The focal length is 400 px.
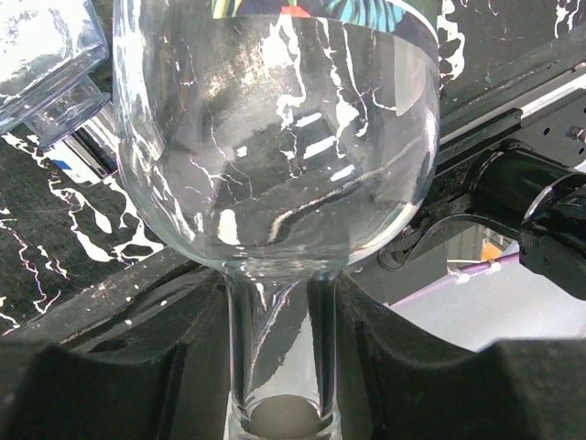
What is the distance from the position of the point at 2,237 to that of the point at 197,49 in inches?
7.75

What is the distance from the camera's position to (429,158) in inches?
4.14

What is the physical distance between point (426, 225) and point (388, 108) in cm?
24.2

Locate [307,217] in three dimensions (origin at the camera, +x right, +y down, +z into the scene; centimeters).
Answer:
(0.3, 0.0, 9.0)

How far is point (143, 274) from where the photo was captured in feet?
0.857

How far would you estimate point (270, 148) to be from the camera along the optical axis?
0.084 m

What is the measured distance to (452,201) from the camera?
1.022 ft

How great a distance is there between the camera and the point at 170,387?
0.198ft

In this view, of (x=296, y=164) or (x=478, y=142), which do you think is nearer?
(x=296, y=164)

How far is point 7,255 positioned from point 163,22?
0.200m

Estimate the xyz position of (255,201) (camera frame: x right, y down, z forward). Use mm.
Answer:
(-8, -4, 87)

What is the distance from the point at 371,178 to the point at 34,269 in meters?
0.219

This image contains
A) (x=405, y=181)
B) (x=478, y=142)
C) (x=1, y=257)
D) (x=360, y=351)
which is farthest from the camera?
(x=478, y=142)

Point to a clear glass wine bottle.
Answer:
[273,137]

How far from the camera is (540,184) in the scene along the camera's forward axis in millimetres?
266

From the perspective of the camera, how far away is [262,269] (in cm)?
9.7

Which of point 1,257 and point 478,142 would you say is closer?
point 1,257

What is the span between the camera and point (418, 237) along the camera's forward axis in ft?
1.049
